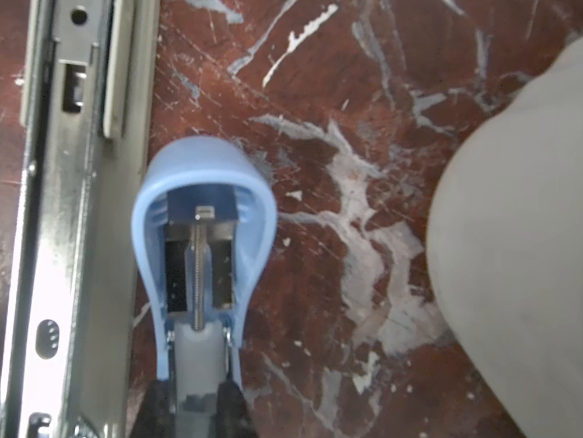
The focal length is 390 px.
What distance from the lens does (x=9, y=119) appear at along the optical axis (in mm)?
98

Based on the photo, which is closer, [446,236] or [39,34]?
[39,34]

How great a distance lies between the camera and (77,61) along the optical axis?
3.12 inches

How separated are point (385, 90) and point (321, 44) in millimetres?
24

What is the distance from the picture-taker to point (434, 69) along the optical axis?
0.441 ft

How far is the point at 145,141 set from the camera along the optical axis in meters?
0.11

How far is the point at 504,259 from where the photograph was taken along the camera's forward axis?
98 mm

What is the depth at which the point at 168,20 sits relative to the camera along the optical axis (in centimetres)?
10.9

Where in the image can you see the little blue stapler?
(203, 208)

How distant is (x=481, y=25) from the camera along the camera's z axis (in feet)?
0.45

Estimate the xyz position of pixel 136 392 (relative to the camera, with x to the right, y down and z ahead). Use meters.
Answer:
(-0.049, 0.050, 0.120)

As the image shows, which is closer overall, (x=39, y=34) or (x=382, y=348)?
(x=39, y=34)

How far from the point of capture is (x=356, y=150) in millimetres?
130

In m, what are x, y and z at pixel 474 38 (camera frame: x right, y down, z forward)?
(0.054, -0.053, 0.137)

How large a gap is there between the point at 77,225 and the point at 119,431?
0.214 ft

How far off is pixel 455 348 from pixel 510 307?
2.11 inches

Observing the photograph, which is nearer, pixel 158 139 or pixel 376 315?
pixel 158 139
